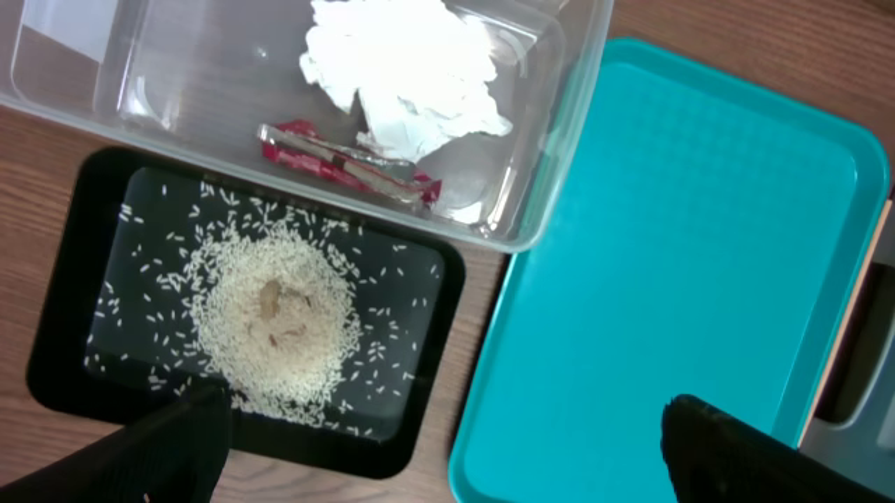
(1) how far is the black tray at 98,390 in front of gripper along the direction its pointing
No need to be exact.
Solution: Around 19 centimetres forward.
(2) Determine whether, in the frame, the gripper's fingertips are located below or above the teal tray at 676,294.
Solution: In the frame, the gripper's fingertips are below the teal tray at 676,294.
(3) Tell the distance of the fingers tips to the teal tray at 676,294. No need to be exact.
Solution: 36 centimetres.
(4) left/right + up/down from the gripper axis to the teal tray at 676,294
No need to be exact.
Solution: Aligning the claw with the teal tray at 676,294 in gripper coordinates takes 20 centimetres right and 13 centimetres down.
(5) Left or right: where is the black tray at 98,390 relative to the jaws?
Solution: Easy: left.
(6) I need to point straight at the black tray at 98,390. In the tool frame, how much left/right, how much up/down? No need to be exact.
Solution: It's 27 centimetres left and 17 centimetres down in the gripper's frame.
